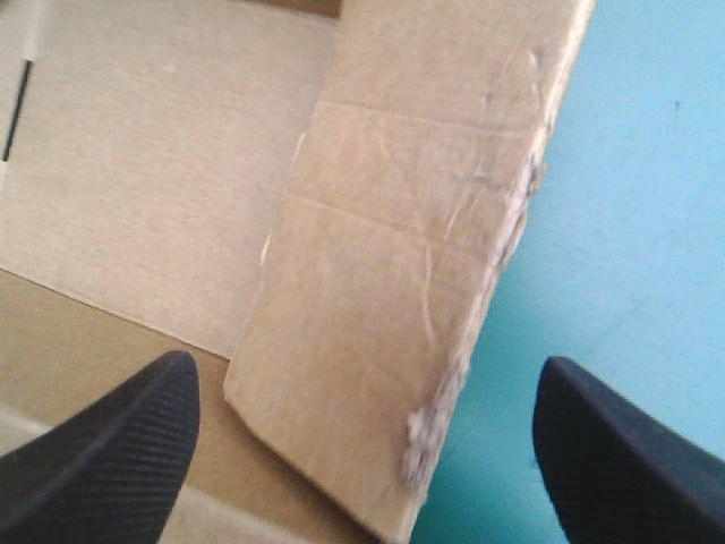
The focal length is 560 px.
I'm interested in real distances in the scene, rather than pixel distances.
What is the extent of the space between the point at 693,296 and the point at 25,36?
371 mm

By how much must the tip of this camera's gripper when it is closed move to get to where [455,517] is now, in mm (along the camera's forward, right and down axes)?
(139, 42, 94)

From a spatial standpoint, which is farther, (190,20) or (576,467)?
(190,20)

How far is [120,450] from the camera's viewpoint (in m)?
0.087

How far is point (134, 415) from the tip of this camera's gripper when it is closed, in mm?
49

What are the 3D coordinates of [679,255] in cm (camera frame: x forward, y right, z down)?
(24.9, 14.0, 0.4)

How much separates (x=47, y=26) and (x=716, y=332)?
0.375m

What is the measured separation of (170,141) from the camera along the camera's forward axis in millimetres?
299

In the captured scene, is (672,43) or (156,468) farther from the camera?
(672,43)

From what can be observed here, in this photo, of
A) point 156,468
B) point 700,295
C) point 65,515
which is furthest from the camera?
point 700,295

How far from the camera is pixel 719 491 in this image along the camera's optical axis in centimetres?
7.3

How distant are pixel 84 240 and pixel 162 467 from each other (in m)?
0.235

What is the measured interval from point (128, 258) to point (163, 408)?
21.6 centimetres

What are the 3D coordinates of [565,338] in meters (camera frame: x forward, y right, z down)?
(0.258, 0.094, 0.042)

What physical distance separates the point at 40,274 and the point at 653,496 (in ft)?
1.036

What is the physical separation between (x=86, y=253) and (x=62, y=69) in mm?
104

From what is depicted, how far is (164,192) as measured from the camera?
0.976 feet

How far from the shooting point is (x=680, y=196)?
0.819ft

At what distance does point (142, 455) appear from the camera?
9.4cm

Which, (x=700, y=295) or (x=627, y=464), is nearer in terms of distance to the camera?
(x=627, y=464)

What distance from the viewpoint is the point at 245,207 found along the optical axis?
0.288 m

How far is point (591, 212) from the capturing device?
0.258 meters

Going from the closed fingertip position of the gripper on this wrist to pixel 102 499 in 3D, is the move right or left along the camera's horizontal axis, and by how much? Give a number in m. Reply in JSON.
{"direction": "left", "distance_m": 0.038}

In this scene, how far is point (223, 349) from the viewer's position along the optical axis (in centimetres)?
28.5

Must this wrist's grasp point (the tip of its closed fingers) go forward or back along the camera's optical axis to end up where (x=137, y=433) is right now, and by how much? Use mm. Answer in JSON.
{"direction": "back", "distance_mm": 30}

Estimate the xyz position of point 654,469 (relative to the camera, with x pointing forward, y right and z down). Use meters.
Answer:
(0.078, 0.041, 0.031)

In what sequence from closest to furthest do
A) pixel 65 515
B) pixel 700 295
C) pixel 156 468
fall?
pixel 65 515 → pixel 156 468 → pixel 700 295
